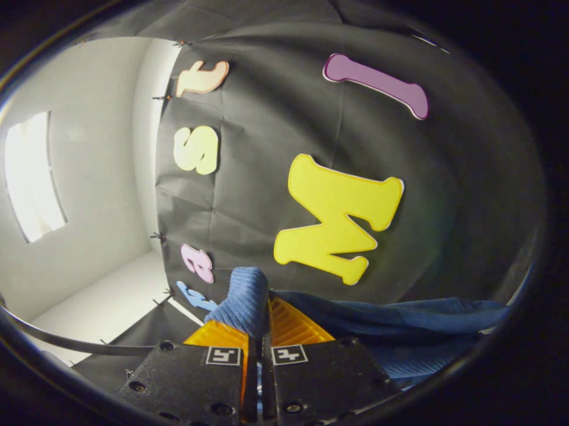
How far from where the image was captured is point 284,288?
0.595 metres

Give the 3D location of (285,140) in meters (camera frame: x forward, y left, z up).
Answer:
(0.473, -0.008, 0.217)

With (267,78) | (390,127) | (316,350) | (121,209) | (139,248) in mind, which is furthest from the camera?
(139,248)

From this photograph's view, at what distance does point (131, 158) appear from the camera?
52.00 inches

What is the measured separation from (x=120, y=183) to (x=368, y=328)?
1977 millimetres

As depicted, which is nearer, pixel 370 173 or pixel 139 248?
pixel 370 173

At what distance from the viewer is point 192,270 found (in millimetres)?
786

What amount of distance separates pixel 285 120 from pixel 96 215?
67.23 inches

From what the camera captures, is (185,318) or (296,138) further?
(185,318)

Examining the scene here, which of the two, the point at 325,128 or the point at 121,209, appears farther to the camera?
the point at 121,209

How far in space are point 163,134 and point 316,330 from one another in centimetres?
94.4

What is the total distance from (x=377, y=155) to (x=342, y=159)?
89 mm

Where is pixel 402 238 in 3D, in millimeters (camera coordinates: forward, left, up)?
(423, -309, -71)

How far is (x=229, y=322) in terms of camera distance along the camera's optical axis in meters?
0.089

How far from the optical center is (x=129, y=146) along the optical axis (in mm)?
1269

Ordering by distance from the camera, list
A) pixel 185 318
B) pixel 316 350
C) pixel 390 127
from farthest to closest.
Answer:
pixel 185 318, pixel 390 127, pixel 316 350

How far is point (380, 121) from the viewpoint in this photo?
368 mm

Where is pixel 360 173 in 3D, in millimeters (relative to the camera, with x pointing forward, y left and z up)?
(427, -184, 106)

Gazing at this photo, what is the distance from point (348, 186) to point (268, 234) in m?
0.282

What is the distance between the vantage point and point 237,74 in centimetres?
45.2

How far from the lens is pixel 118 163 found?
3.908 ft

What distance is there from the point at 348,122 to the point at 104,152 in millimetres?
1827

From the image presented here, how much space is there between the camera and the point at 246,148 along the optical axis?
52.7 centimetres
